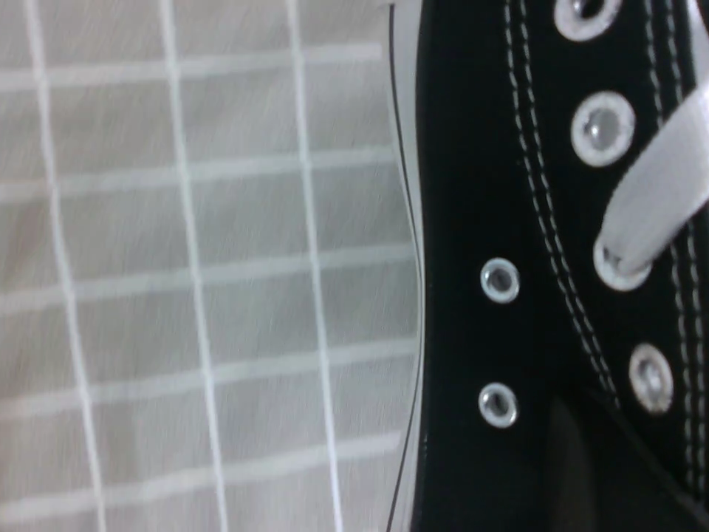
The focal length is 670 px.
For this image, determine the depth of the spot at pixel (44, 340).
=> 10.2 in
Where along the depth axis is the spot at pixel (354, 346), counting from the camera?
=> 11.1 in
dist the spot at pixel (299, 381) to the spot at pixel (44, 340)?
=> 3.9 in
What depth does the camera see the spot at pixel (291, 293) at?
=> 10.8 in
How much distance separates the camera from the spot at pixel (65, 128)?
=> 10.1 in
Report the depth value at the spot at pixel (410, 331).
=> 11.2 in
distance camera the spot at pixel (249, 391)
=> 10.8 in
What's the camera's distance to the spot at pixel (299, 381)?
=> 10.9 in
